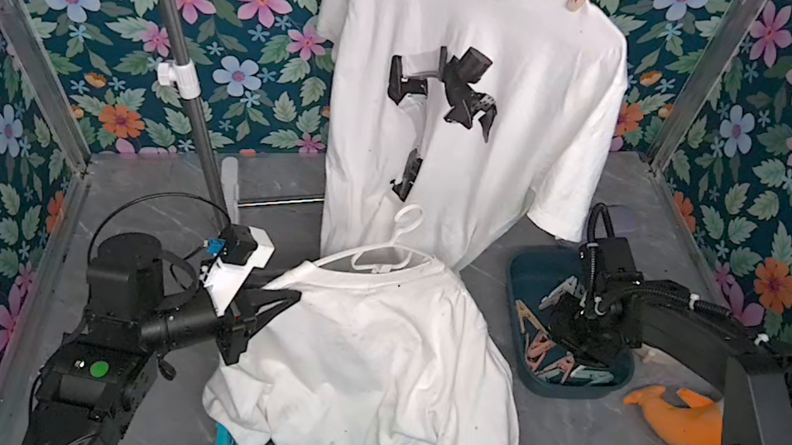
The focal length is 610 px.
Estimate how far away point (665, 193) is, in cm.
122.7
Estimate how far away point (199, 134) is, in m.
0.859
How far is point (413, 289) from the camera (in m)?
0.767
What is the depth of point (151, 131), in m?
1.214
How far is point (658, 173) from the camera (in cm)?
126.6
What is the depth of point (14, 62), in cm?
104.3
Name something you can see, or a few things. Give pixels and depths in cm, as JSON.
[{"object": "white printed t-shirt", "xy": [471, 90], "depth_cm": 76.8}, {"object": "plain white t-shirt", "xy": [381, 357], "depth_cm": 75.5}]
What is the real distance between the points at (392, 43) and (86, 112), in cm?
66.4
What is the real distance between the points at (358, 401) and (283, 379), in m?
0.102
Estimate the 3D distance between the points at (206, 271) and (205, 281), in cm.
1.3
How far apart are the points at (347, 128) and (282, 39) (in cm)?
24.2
